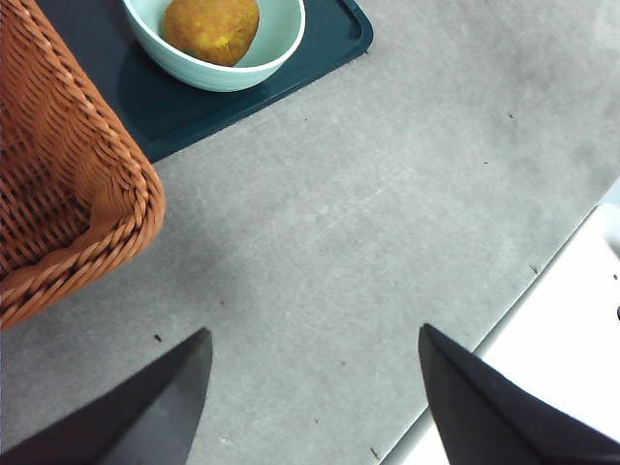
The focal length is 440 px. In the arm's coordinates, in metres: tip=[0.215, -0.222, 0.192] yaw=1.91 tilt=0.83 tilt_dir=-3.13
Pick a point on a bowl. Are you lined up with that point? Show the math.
Bowl: at (276, 41)
Where the gripper would land if lowered straight down: (226, 387)
Error right in the picture ≈ 0.009 m
Error up in the picture ≈ 0.233 m
Picture right, in the arm's axes = (cos(yaw), sin(yaw)) = (cos(1.91), sin(1.91)) = (-0.333, 0.943)
Picture up, in the arm's axes = (-sin(yaw), cos(yaw)) = (-0.943, -0.333)
Move = error right · picture right + error up · picture up = 0.009 · (-0.333, 0.943) + 0.233 · (-0.943, -0.333) = (-0.223, -0.069) m
New position = tip + move = (0.215, -0.222) + (-0.223, -0.069) = (-0.008, -0.291) m
Length of the move = √((-0.223)² + (-0.069)²) = 0.233 m
Lined up (within 0.02 m)? 0.233 ≥ 0.02, so no
